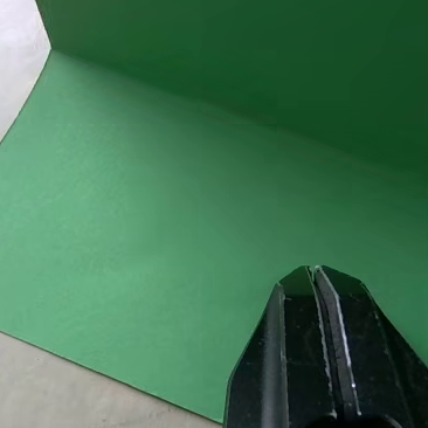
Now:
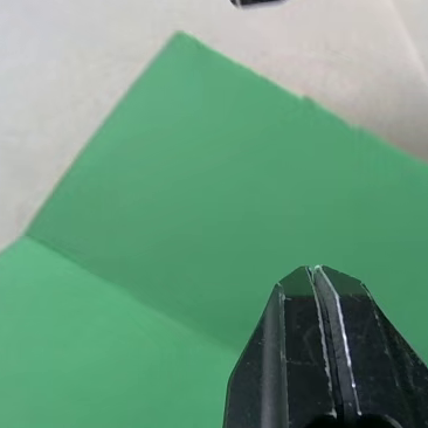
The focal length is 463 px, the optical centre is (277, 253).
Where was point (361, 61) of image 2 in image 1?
out of view
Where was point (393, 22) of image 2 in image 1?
out of view
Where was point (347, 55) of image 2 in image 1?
out of view
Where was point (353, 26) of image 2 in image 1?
out of view
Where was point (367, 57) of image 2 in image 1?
out of view
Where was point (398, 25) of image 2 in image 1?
out of view
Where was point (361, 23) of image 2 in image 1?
out of view
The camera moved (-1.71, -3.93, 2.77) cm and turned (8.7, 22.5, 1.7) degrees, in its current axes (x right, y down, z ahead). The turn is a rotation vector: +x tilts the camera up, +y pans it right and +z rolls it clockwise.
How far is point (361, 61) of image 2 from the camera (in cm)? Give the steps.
In image 1: out of view, so can't triangulate
Depth by eye ≈ 26.2 cm
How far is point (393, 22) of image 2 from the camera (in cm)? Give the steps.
In image 1: out of view, so can't triangulate
Depth by eye ≈ 30.0 cm
